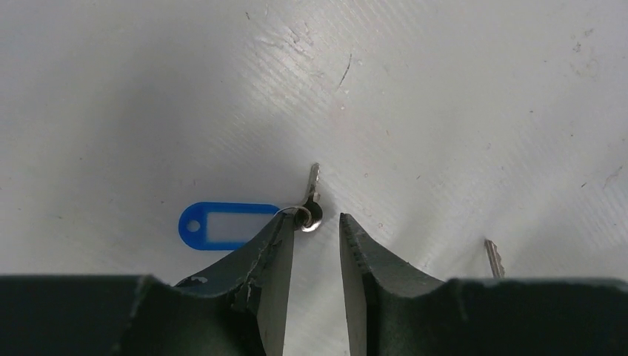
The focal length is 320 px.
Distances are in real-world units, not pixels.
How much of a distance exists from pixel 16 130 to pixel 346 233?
126 mm

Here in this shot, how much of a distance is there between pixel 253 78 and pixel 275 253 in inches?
2.95

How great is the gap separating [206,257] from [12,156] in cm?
8.2

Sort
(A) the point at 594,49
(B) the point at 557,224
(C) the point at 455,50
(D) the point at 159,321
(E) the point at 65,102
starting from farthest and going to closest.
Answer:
1. (B) the point at 557,224
2. (A) the point at 594,49
3. (C) the point at 455,50
4. (E) the point at 65,102
5. (D) the point at 159,321

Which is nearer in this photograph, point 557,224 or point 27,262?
point 27,262

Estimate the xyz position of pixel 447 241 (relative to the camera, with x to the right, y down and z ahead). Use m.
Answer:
(0.074, 0.035, 0.184)

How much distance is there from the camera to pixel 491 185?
0.180m

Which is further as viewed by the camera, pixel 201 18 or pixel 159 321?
pixel 201 18

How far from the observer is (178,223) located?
14.1 centimetres

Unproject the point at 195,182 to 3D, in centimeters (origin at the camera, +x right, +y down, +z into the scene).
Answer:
(-5.3, 0.1, 13.8)

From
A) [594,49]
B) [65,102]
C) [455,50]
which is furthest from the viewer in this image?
[594,49]

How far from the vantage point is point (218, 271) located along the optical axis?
0.080m

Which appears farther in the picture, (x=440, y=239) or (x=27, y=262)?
(x=440, y=239)

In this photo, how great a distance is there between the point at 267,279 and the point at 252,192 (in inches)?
2.88

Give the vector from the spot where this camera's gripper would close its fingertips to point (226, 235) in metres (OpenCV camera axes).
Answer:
(-0.041, 0.007, -0.001)

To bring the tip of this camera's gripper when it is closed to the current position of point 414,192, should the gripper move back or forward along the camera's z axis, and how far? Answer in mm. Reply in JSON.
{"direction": "forward", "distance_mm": 19}

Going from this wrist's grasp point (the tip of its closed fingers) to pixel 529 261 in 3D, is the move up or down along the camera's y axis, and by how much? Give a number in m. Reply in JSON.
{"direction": "down", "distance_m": 0.034}

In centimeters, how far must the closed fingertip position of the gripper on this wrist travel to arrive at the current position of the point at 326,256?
2.7

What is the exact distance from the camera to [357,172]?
6.17 inches

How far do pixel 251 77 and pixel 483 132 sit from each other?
0.399 feet

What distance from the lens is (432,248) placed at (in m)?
0.183

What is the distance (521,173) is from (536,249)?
0.192 ft

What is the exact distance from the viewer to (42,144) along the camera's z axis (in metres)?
0.119

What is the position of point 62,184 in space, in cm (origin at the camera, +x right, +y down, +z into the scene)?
(-10.1, 0.1, 12.5)

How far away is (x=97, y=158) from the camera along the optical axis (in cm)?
12.6

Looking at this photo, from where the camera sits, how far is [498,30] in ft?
0.506

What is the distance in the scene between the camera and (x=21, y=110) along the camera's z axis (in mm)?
115
